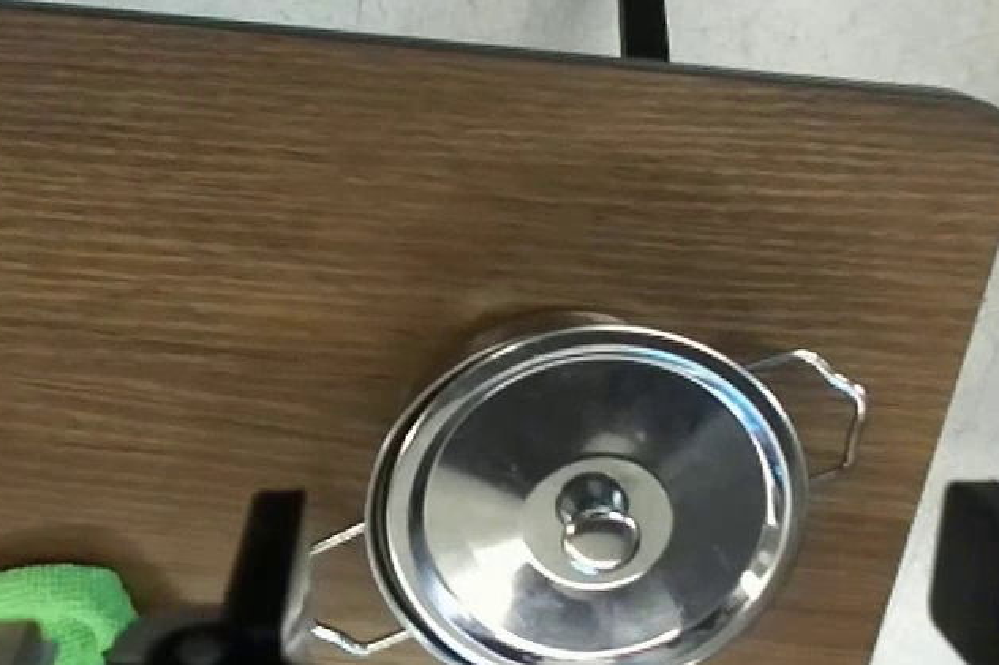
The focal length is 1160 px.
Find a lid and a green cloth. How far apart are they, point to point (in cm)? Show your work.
Lid: pixel (582, 495), depth ≈ 29.2 cm
Green cloth: pixel (7, 594), depth ≈ 30.8 cm
Offset across the image ≈ 15.3 cm
Depth offset = 30.8 − 29.2 = 1.6 cm
Total distance = √(offset across the image² + depth offset²) = √(15.3² + 1.6²) = 15.4 cm
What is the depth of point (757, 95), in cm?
26.5
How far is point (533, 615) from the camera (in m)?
0.31
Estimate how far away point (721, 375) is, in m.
0.28
